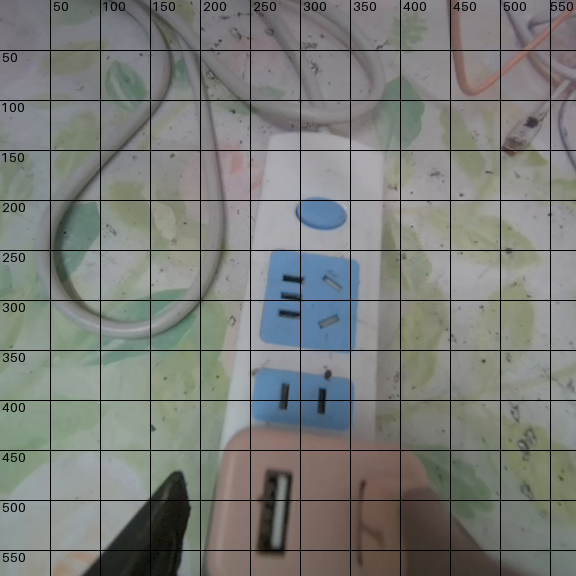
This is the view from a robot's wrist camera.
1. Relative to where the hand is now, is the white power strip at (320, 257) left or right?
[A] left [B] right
[B]
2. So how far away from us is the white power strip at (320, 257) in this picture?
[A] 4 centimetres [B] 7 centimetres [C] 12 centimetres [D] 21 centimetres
[C]
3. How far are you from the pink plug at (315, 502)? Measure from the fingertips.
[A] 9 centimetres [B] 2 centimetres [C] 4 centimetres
[B]
